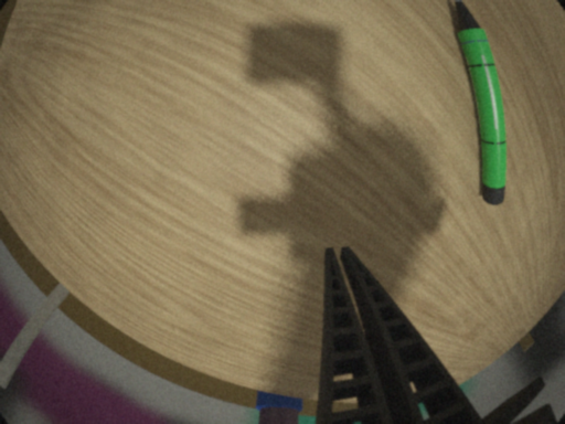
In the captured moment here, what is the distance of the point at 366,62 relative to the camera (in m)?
0.083

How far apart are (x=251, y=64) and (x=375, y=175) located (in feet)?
0.283

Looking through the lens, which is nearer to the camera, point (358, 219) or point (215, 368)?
point (358, 219)

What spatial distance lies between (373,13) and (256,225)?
0.137 m

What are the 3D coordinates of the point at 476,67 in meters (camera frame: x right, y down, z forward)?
(0.107, -0.080, 0.065)

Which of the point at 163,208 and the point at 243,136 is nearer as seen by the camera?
the point at 243,136

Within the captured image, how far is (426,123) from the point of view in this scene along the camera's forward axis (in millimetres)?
94

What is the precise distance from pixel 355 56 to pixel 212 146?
8.7 cm

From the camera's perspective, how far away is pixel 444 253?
0.433ft

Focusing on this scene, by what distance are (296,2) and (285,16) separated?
1.0 centimetres

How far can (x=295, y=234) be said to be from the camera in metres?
0.128

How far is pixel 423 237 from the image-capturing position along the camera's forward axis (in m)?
0.126

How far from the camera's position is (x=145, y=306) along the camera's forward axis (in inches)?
6.89

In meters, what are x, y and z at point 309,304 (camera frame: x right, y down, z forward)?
(0.021, 0.071, 0.156)

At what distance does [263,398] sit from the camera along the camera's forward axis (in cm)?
28.8

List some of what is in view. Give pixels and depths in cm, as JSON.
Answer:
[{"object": "marker", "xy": [486, 104], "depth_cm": 7.2}]

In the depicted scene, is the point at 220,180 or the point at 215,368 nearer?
the point at 220,180

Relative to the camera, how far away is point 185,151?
107mm
